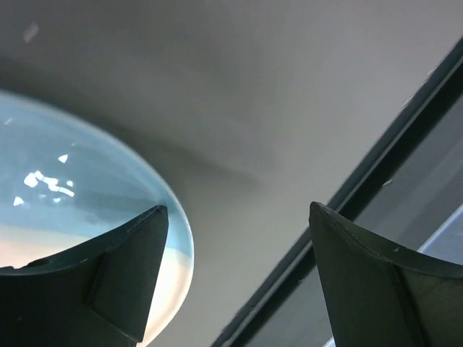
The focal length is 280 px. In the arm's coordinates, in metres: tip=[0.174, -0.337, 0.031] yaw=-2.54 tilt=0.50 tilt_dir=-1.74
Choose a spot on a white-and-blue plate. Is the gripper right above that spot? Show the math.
White-and-blue plate: pixel (73, 183)
Going straight down, the gripper lands at: (224, 189)
Offset right in the image ≈ -0.075 m
Offset up in the image ≈ 0.023 m
Image right, in the arm's axes = (cos(yaw), sin(yaw)) = (cos(-2.54), sin(-2.54)) = (-0.824, -0.566)
Image up, in the arm's axes = (-sin(yaw), cos(yaw)) = (0.566, -0.824)
Move = offset right × image right + offset up × image up = -0.075 × (-0.824, -0.566) + 0.023 × (0.566, -0.824) = (0.075, 0.023) m
Goal = tip + move = (0.174, -0.337) + (0.075, 0.023) = (0.249, -0.314) m
Length of the move = √(0.075² + 0.023²) = 0.078 m
Lined up (within 0.02 m)? 0.078 ≥ 0.02, so no
